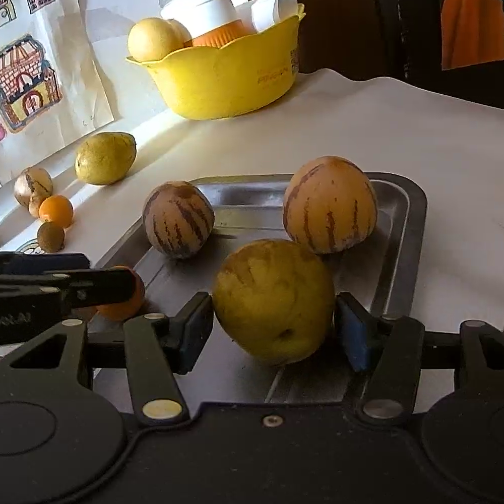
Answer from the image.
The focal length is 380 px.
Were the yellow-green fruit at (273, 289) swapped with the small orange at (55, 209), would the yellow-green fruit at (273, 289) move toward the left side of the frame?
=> Yes
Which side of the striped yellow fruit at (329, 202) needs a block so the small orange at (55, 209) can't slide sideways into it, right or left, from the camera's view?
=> Left
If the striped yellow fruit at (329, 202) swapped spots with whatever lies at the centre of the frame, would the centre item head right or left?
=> Right
